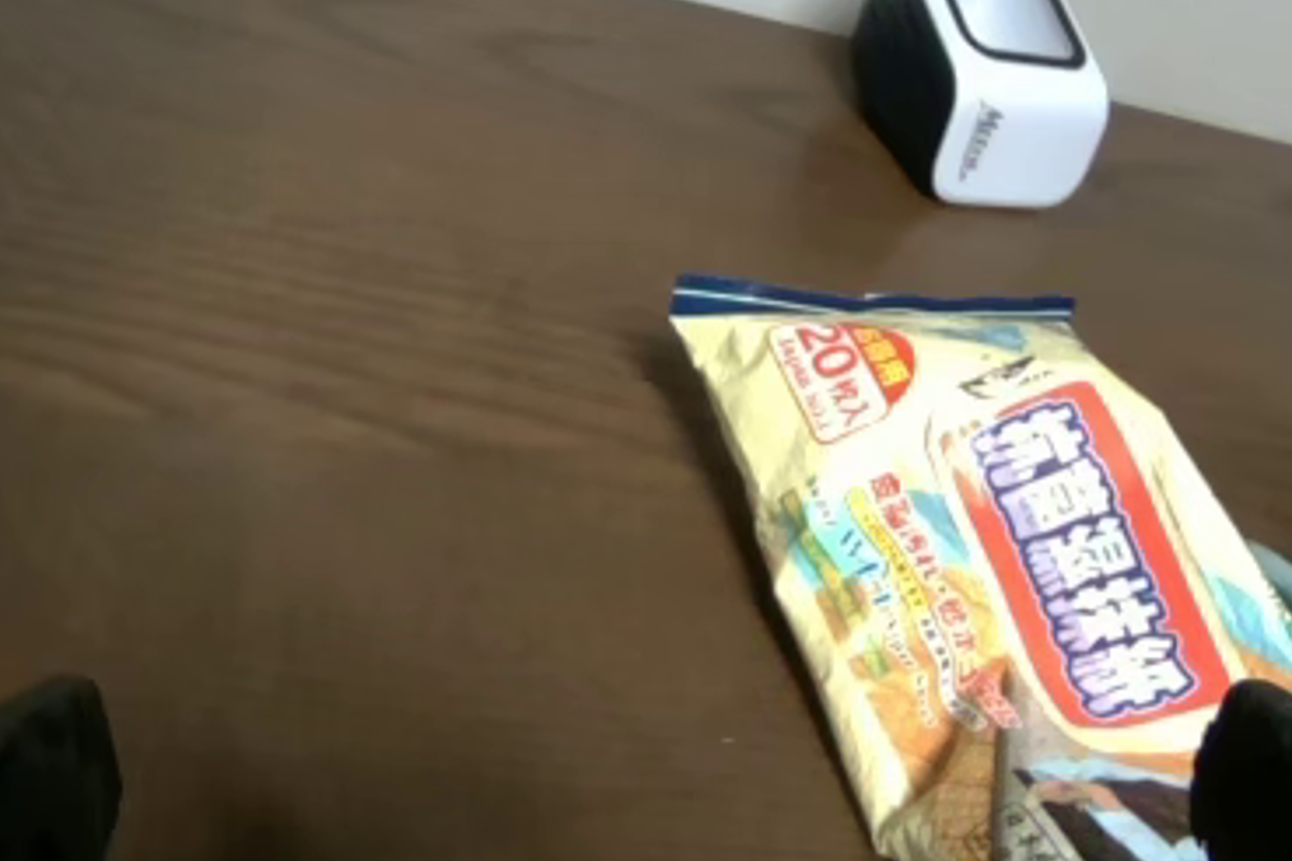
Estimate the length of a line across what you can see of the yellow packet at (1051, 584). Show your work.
Real size: about 10.5 cm
Endpoints: (816, 678), (1223, 516)
Apparent size = sqrt((1223 - 816)^2 + (678 - 516)^2) = 438 px
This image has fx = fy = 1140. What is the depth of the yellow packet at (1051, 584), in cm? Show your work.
Depth = focal length * real size / apparent size = 1140 * 10.5 / 438 = 27.3 cm
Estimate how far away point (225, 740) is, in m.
0.235
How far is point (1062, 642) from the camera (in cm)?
26.5
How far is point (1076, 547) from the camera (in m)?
0.271
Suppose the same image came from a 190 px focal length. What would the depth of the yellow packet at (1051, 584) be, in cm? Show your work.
Depth = focal length * real size / apparent size = 190 * 10.5 / 438 = 4.6 cm
